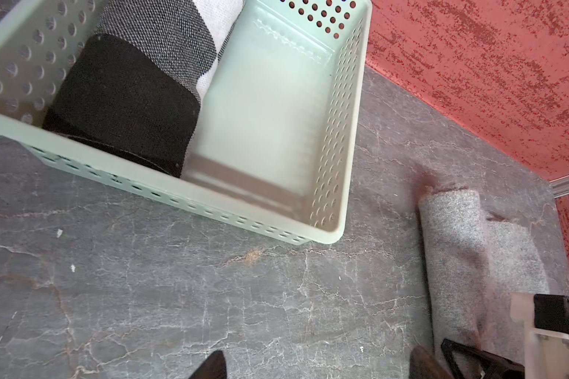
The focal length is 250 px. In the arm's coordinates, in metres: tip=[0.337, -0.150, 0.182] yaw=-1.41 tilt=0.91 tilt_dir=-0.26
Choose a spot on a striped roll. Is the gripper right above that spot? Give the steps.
Striped roll: pixel (139, 76)
Where the gripper would land: (237, 330)
Gap right in the picture ≈ -0.104 m
Gap up in the picture ≈ 0.178 m
Picture right, in the arm's axes = (cos(yaw), sin(yaw)) = (cos(-1.41), sin(-1.41)) = (0.160, -0.987)
Picture up, in the arm's axes = (-sin(yaw), cos(yaw)) = (0.987, 0.160)
Move = gap right × picture right + gap up × picture up = -0.104 × (0.160, -0.987) + 0.178 × (0.987, 0.160) = (0.159, 0.131) m
Goal = tip + move = (0.337, -0.150) + (0.159, 0.131) = (0.496, -0.019) m
Length of the move = √(0.159² + 0.131²) = 0.206 m
Lined up (within 0.02 m)? 0.206 ≥ 0.02, so no
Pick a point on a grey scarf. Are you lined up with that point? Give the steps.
Grey scarf: pixel (453, 260)
Where the gripper would land: (237, 330)
Gap right in the picture ≈ 0.274 m
Gap up in the picture ≈ 0.076 m
Picture right, in the arm's axes = (cos(yaw), sin(yaw)) = (cos(-1.41), sin(-1.41)) = (0.160, -0.987)
Picture up, in the arm's axes = (-sin(yaw), cos(yaw)) = (0.987, 0.160)
Move = gap right × picture right + gap up × picture up = 0.274 × (0.160, -0.987) + 0.076 × (0.987, 0.160) = (0.119, -0.258) m
Goal = tip + move = (0.337, -0.150) + (0.119, -0.258) = (0.456, -0.408) m
Length of the move = √(0.119² + (-0.258)²) = 0.284 m
Lined up (within 0.02 m)? 0.284 ≥ 0.02, so no
